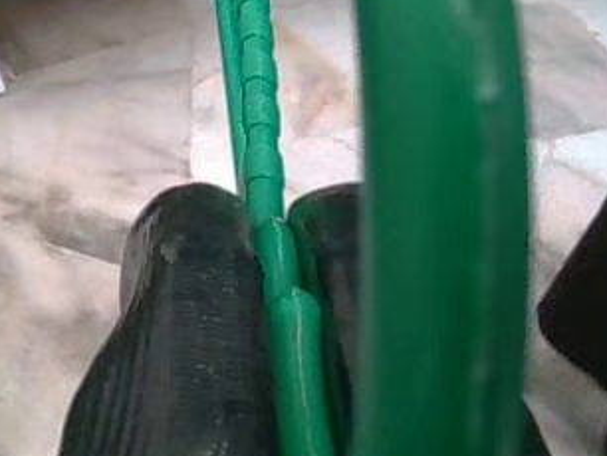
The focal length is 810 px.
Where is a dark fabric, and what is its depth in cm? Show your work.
Location: (177, 401)
Edges: (72, 404), (275, 452)
Apparent size = sqrt((275 - 72)^2 + (452 - 404)^2) = 209 px
Actual size ≈ 1.7 cm
Depth = focal length * actual size / apparent size = 810 * 1.7 / 209 = 6.6 cm
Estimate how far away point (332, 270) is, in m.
0.072
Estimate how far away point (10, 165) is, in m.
1.042
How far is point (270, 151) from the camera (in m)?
0.091
